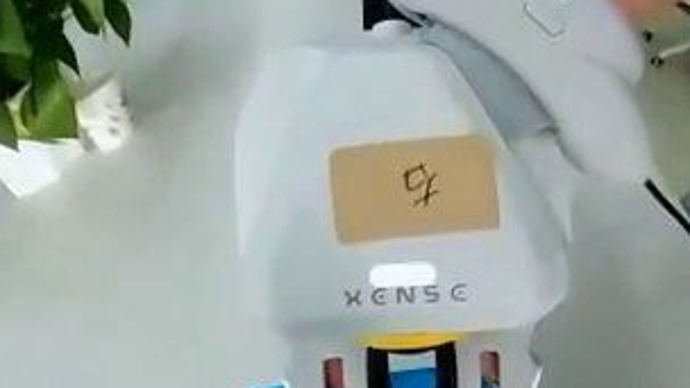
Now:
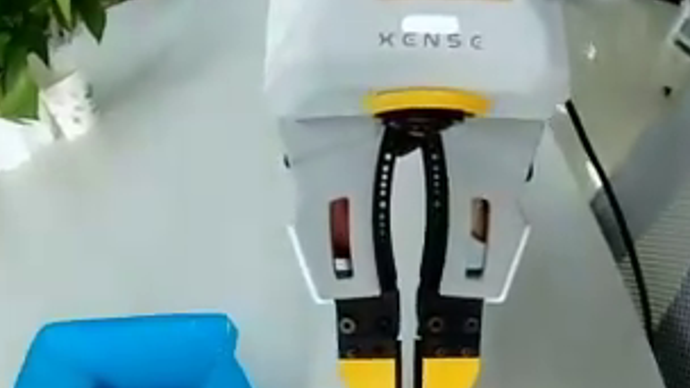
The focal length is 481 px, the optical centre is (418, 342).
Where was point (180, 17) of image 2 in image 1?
[173, 7]
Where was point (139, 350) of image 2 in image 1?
out of view
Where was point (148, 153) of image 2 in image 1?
[224, 164]
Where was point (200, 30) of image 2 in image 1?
[211, 19]
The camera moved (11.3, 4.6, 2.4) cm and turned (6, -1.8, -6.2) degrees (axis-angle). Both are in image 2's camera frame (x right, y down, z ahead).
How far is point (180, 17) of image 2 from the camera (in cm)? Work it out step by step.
Match in image 1: (173, 7)
Lens distortion: too large to triangulate
Depth ≈ 73.2 cm
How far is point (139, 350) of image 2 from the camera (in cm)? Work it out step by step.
Match in image 1: out of view, so can't triangulate
Depth ≈ 20.4 cm
